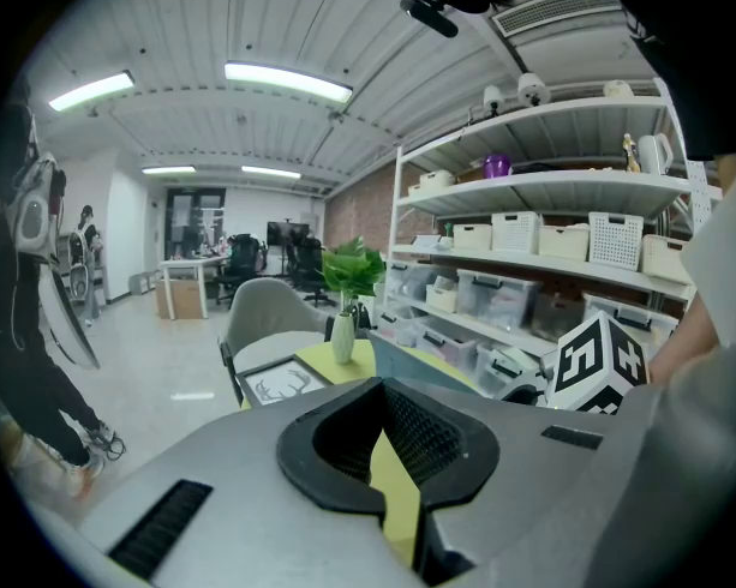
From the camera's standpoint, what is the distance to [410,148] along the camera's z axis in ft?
7.09

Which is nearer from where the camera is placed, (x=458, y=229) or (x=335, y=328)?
(x=335, y=328)

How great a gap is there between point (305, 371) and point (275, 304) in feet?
1.86

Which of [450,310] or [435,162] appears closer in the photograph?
[450,310]

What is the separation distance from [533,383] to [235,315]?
2.912ft

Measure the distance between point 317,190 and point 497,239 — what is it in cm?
535.1

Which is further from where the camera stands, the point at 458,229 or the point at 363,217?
the point at 363,217

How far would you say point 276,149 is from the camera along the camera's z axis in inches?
112.22

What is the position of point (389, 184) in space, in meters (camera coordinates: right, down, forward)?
(0.341, -1.802, 2.673)

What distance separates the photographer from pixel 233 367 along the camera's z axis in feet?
1.53

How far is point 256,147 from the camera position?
104.78 inches

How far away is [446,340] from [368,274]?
0.93m

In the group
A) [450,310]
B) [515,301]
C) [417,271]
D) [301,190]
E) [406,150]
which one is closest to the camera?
[515,301]

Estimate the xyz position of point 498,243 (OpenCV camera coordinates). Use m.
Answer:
(0.735, -0.286, 0.860)

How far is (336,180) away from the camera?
13.425ft

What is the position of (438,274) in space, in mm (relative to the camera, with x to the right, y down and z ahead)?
(540, -151, 1320)

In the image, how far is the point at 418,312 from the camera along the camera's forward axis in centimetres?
173.2

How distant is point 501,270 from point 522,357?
32.16 inches

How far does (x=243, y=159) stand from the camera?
9.570 feet

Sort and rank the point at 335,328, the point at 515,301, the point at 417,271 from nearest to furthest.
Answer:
the point at 335,328, the point at 515,301, the point at 417,271

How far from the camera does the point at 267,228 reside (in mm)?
4644

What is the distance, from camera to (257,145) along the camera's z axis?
2.62 m

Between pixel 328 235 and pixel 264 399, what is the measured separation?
536.8cm
